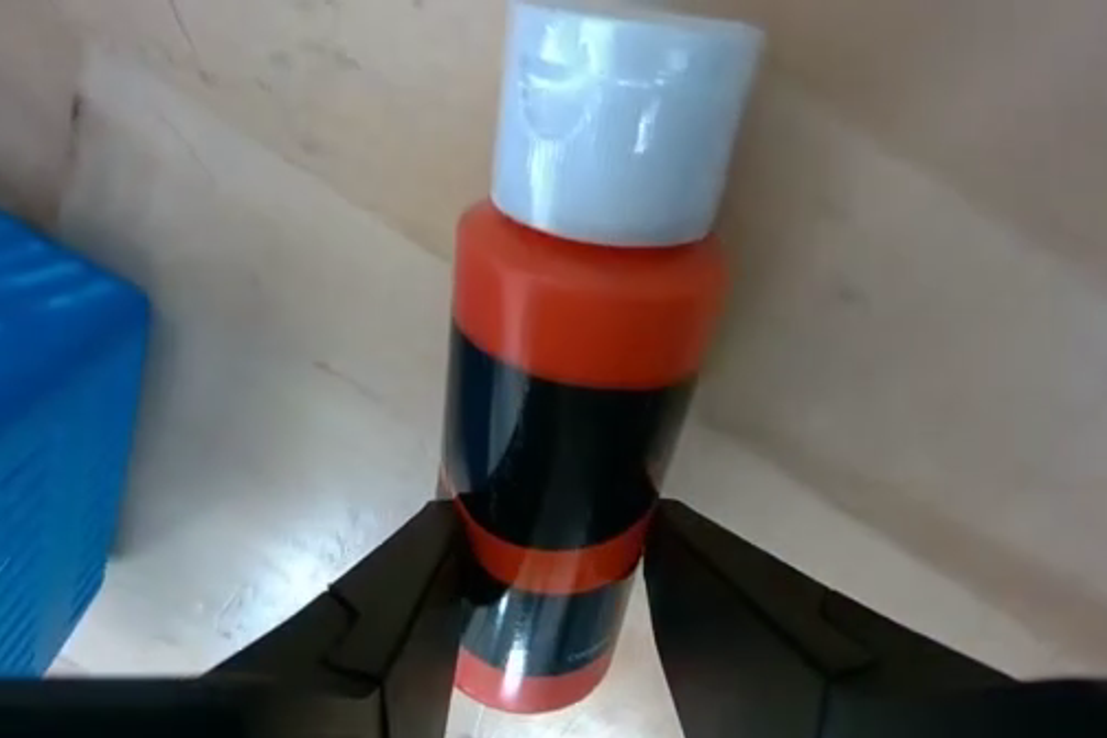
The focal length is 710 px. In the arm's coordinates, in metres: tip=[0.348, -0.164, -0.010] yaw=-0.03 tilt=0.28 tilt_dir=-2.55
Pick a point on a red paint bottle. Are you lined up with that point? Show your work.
Red paint bottle: pixel (587, 330)
Where the gripper would land: (560, 526)
Error right in the image: about 0.004 m
Error up in the image: about 0.041 m
Image right, in the arm's axes = (cos(yaw), sin(yaw)) = (cos(-0.03), sin(-0.03)) = (1.000, -0.030)
Image up, in the arm's axes = (-sin(yaw), cos(yaw)) = (0.030, 1.000)
Move = error right * image right + error up * image up = 0.004 * (1.000, -0.030) + 0.041 * (0.030, 1.000) = (0.005, 0.041) m
New position = tip + move = (0.348, -0.164) + (0.005, 0.041) = (0.353, -0.123) m
Length of the move = sqrt(0.005^2 + 0.041^2) = 0.041 m
Lined up (within 0.02 m)? 0.041 >= 0.02, so no
